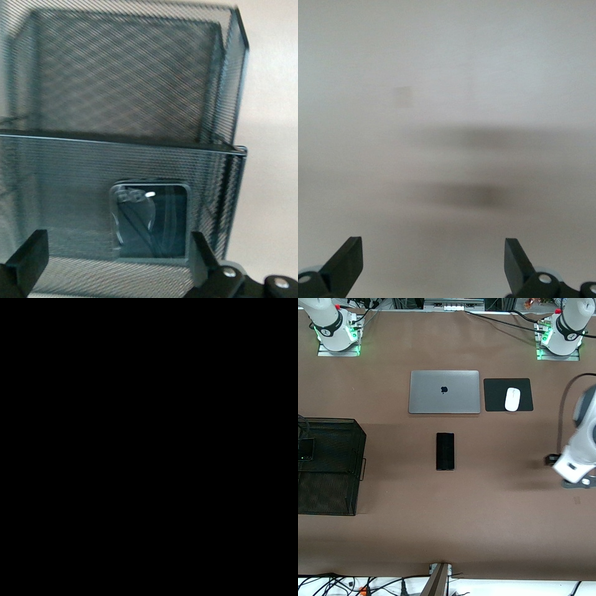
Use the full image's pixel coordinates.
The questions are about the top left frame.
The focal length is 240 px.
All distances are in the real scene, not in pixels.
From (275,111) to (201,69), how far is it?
0.125 metres

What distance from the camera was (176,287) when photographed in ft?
1.016

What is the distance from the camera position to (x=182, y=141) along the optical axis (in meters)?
0.354

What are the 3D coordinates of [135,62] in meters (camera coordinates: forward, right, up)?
(0.326, -0.019, 0.117)

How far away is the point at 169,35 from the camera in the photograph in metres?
0.317

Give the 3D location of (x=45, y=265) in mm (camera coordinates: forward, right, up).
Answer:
(141, -63, -70)

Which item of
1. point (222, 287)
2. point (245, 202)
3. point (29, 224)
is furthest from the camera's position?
point (245, 202)

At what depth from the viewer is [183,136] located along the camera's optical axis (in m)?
0.353

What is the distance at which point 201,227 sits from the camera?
317 millimetres

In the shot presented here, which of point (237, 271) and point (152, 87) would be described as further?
point (152, 87)

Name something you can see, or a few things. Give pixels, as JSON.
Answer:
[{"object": "mesh basket", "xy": [123, 93]}]

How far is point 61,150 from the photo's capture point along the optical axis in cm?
34.5

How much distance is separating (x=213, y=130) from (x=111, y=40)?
178 millimetres

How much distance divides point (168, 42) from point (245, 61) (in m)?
0.135

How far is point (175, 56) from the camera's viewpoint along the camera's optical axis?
32.5 centimetres

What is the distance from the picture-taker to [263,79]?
33.9cm

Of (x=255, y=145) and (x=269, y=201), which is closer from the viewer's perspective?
(x=255, y=145)

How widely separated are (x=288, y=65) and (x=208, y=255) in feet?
1.040
